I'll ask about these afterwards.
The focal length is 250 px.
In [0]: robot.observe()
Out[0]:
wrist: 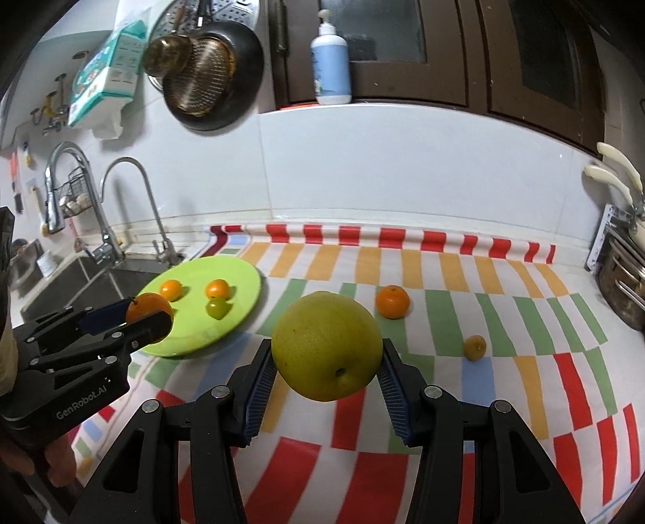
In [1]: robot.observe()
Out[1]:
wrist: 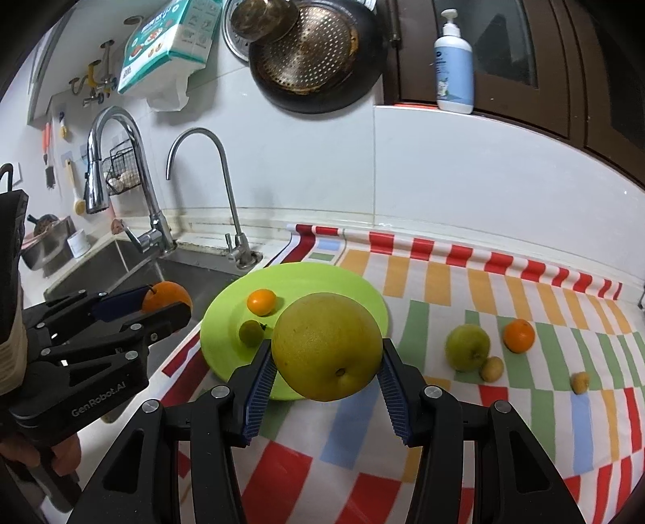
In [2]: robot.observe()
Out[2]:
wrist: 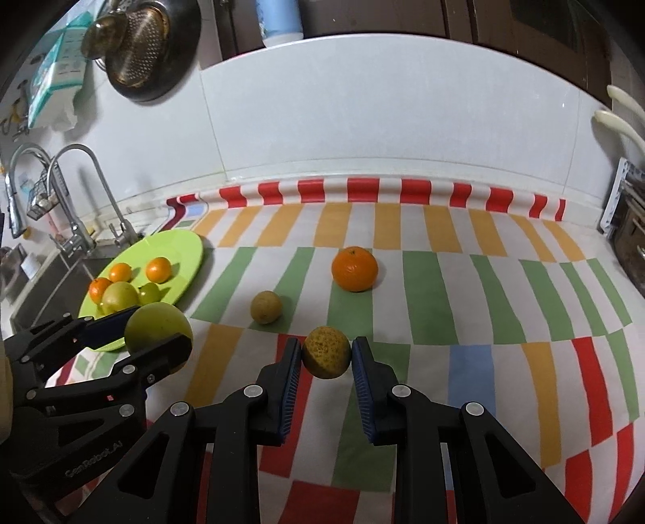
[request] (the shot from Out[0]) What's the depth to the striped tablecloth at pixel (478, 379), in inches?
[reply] It's about 8.1 inches away.
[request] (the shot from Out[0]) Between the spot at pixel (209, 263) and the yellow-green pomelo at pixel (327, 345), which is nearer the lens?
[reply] It looks like the yellow-green pomelo at pixel (327, 345) is nearer.
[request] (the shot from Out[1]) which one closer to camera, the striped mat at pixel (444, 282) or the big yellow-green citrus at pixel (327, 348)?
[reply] I'd say the big yellow-green citrus.
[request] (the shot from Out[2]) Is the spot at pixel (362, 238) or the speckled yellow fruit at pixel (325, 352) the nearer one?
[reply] The speckled yellow fruit at pixel (325, 352) is closest.
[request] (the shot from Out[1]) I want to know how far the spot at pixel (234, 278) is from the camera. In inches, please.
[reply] 16.7 inches from the camera.
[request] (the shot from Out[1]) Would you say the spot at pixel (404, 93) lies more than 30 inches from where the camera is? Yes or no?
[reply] No.
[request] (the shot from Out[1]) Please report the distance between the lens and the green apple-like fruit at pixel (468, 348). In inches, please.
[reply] 7.8 inches or so.
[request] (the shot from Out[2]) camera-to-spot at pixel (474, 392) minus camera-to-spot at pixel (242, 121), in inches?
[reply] Depth difference is -6.4 inches.
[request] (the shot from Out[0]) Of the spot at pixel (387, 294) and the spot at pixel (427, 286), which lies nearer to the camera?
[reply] Should be the spot at pixel (387, 294).
